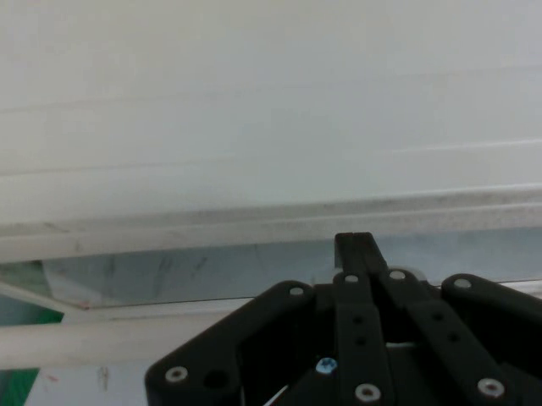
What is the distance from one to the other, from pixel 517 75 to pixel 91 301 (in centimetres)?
37.1

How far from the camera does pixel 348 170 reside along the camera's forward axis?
8.36 inches

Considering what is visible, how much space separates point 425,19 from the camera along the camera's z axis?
23.4 cm

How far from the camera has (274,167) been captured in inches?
8.45

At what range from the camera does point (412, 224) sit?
0.733 feet

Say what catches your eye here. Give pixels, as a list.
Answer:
- handle [84,342]

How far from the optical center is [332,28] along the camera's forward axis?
234 mm

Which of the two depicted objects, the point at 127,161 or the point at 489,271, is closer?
the point at 127,161

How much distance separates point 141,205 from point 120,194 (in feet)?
0.034

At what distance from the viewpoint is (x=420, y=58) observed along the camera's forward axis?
229mm

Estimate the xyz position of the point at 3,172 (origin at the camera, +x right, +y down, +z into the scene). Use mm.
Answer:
(-115, -13, 223)

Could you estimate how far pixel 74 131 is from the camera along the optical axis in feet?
0.744

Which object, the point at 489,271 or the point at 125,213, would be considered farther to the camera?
the point at 489,271

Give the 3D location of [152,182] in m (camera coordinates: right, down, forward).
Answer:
(-0.050, -0.008, 0.216)

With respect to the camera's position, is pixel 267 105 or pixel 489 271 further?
pixel 489 271

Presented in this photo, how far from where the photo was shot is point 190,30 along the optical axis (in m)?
0.237

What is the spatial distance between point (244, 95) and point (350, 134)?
50 mm
